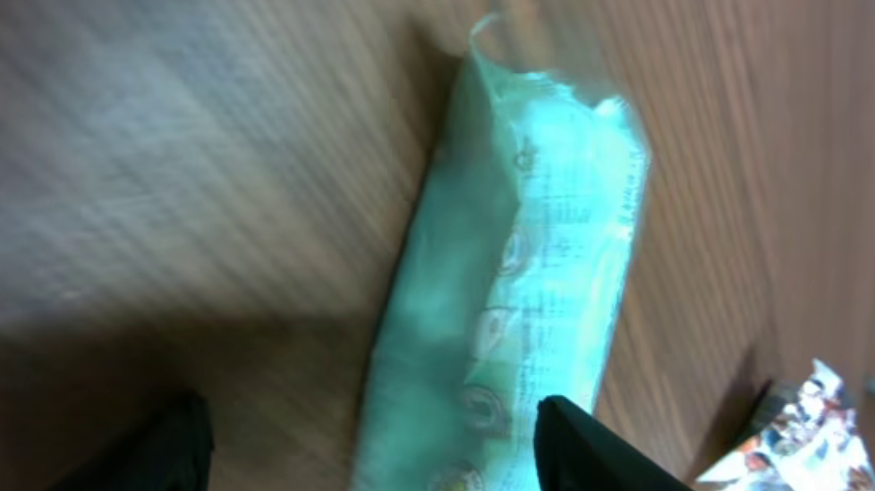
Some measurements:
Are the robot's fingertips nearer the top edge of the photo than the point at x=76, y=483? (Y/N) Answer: Y.
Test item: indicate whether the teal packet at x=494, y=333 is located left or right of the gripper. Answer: It's right for the teal packet at x=494, y=333.
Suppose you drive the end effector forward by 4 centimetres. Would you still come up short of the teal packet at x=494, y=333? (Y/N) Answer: N
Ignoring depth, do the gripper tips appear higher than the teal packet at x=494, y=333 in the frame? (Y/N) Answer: N.
